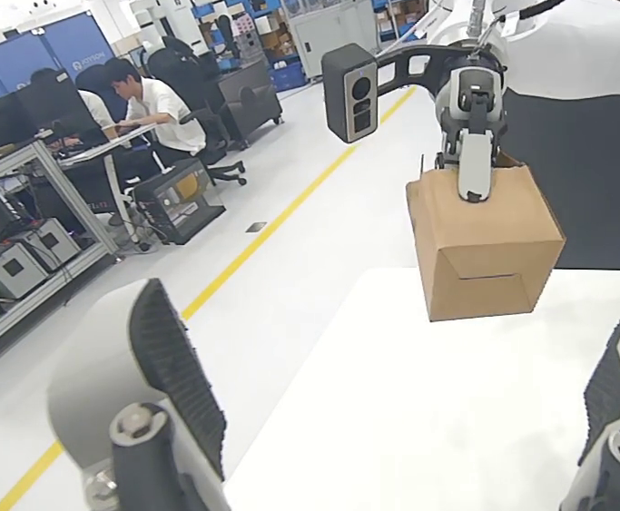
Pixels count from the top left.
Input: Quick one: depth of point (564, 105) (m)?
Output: I'd say 1.05 m.
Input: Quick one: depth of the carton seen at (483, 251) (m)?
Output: I'd say 0.27 m.
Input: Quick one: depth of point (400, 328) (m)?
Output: I'd say 0.76 m.
